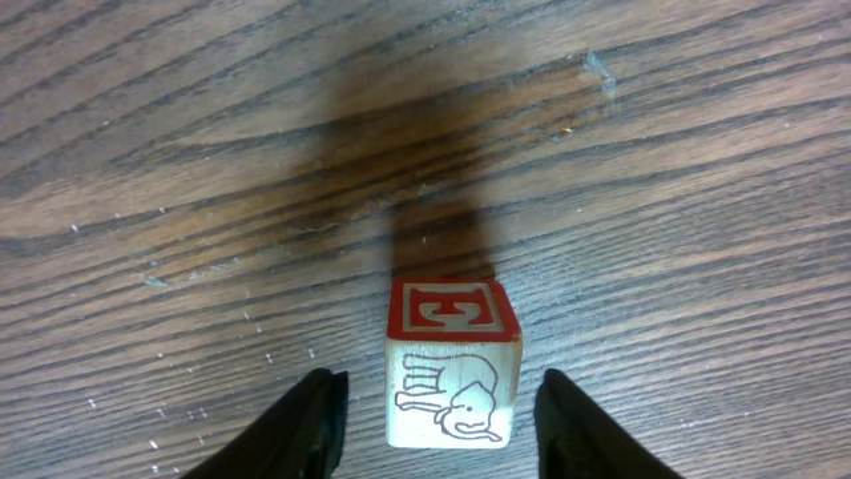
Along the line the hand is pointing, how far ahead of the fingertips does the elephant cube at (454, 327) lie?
roughly 0.006 meters
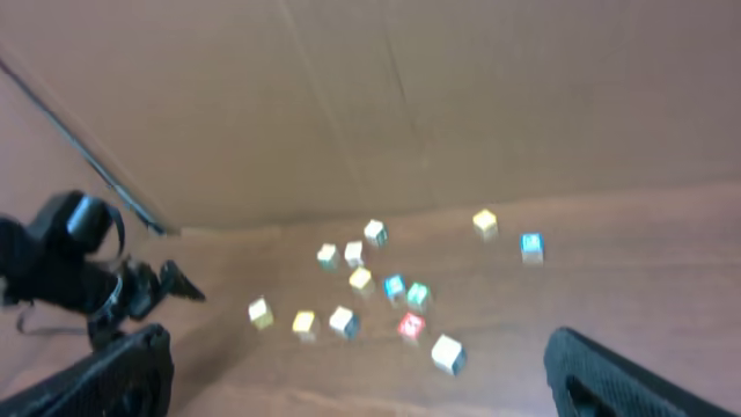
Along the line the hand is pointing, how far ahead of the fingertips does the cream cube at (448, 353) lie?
roughly 0.294 meters
